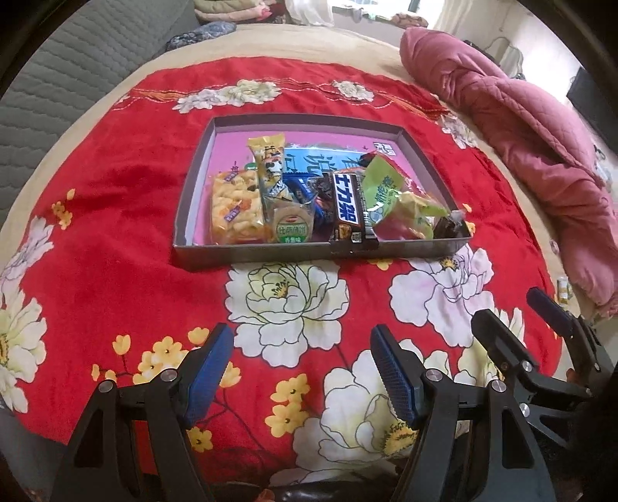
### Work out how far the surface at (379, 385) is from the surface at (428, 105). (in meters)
0.584 meters.

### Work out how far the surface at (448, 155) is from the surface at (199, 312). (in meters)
0.467 meters.

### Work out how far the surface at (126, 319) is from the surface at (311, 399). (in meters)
0.165 meters.

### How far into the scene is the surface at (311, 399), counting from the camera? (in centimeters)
15.5 centimeters.

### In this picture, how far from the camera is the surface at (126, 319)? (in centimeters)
15.8 centimeters.

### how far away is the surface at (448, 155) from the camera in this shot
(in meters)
0.355 meters.

